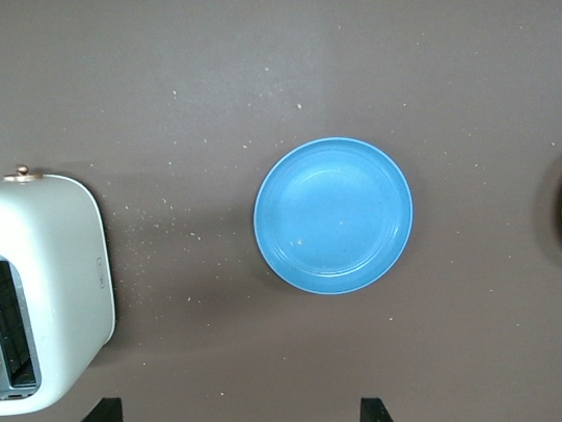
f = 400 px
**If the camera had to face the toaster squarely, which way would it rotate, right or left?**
Left.

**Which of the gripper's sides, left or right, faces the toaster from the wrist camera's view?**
Left.

